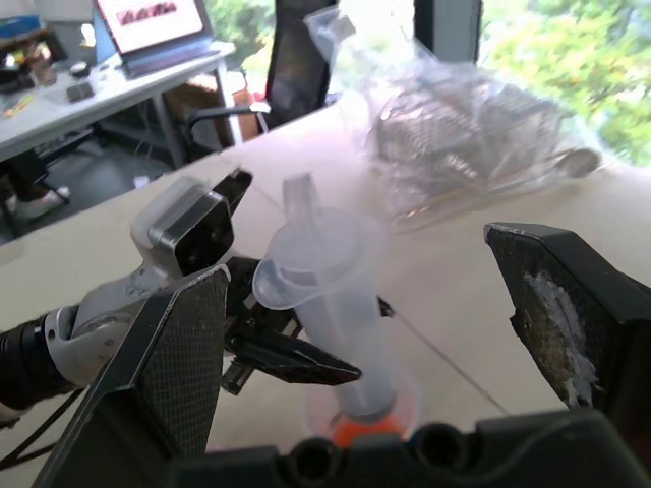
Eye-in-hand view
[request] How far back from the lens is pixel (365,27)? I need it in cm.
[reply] 58.0
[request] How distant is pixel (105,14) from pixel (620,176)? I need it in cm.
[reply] 166.6
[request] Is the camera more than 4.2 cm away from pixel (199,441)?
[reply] yes
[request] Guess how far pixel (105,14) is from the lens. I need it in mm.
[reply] 1438
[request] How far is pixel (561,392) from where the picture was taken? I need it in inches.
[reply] 2.9
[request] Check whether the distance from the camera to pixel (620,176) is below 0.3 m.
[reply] no
